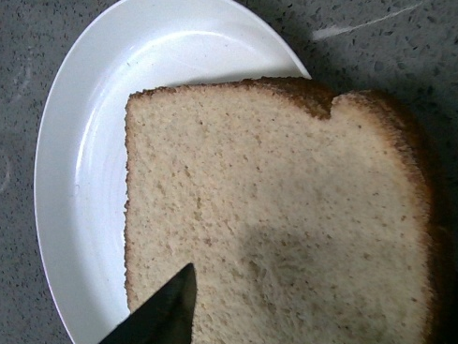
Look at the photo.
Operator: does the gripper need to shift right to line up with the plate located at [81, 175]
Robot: no
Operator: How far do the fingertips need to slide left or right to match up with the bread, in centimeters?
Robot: 0.8 centimeters to the left
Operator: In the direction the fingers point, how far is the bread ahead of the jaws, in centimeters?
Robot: 1.1 centimeters
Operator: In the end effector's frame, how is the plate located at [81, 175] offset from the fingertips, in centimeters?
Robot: 11.7 centimeters to the left / 2.6 centimeters down / 10.6 centimeters forward
